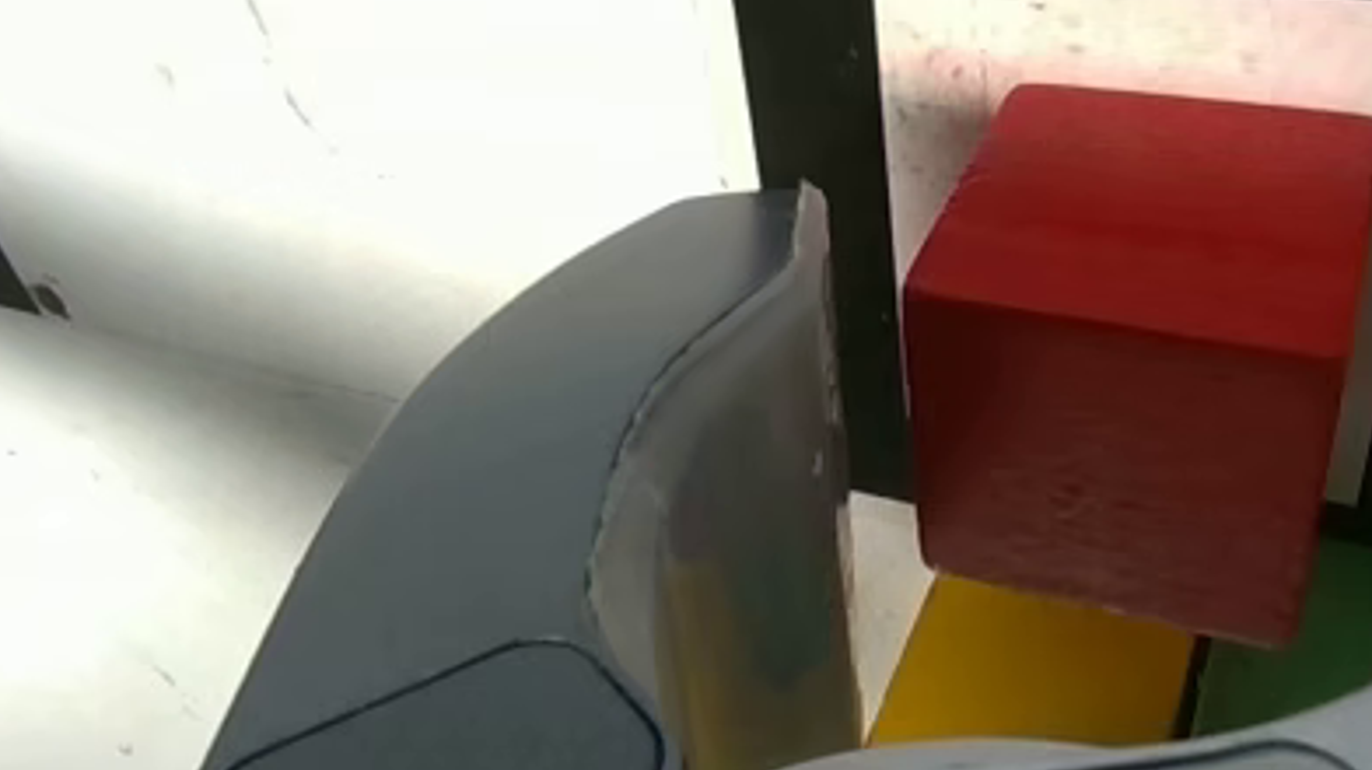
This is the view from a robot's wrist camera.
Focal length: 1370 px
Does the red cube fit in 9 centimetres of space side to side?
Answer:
yep
